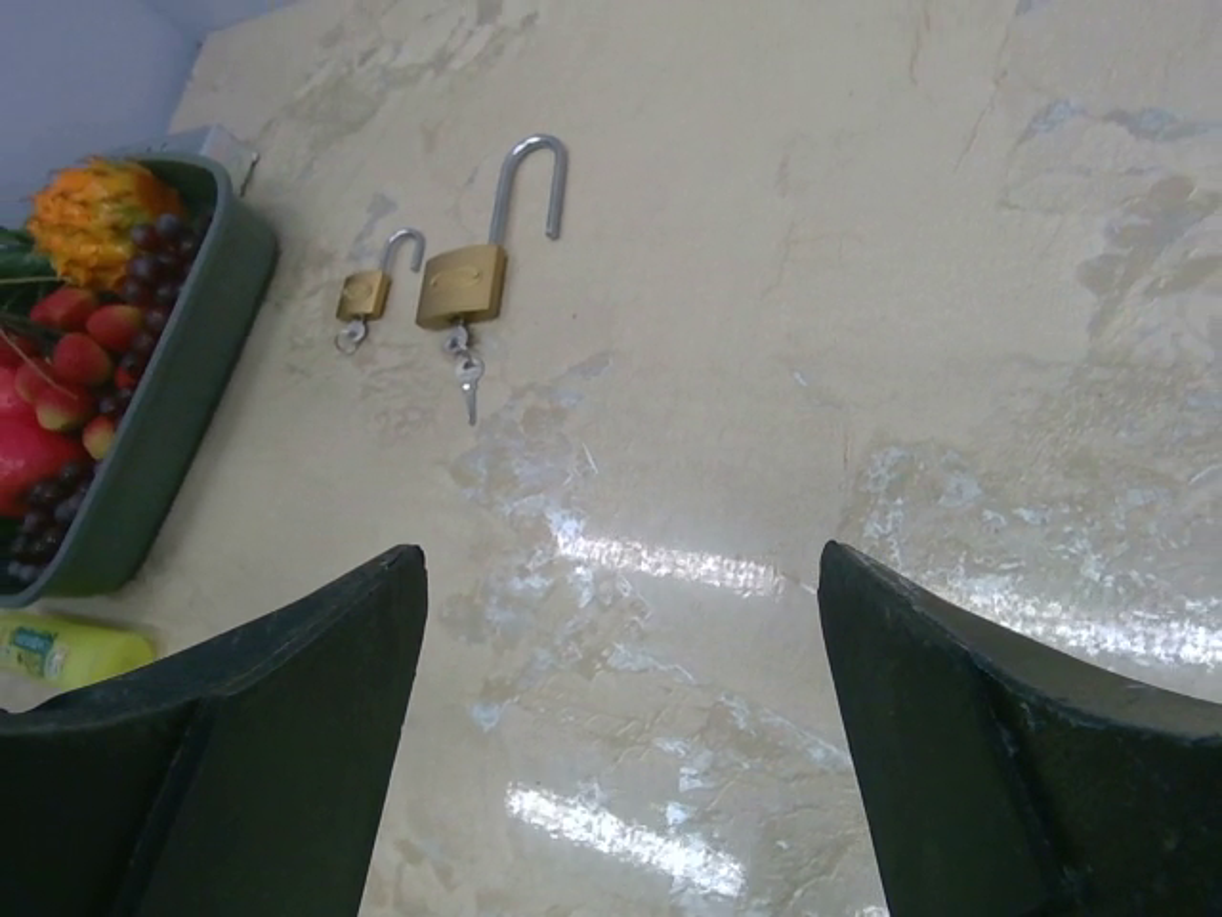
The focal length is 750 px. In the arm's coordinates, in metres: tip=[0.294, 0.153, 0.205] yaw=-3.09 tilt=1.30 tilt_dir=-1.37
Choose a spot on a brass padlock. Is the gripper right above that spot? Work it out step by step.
Brass padlock: pixel (363, 297)
Going straight down, the gripper lands at: (841, 673)
Offset right in the image ≈ -0.288 m
Offset up in the image ≈ 0.261 m
Image right, in the arm's axes = (cos(yaw), sin(yaw)) = (cos(-3.09), sin(-3.09)) = (-0.999, -0.052)
Image up, in the arm's axes = (-sin(yaw), cos(yaw)) = (0.052, -0.999)
Move = offset right × image right + offset up × image up = -0.288 × (-0.999, -0.052) + 0.261 × (0.052, -0.999) = (0.301, -0.246) m
Target = tip + move = (0.294, 0.153) + (0.301, -0.246) = (0.595, -0.093) m
Length of the move = √(0.301² + (-0.246)²) = 0.389 m
Lined up (within 0.02 m)? 0.389 ≥ 0.02, so no
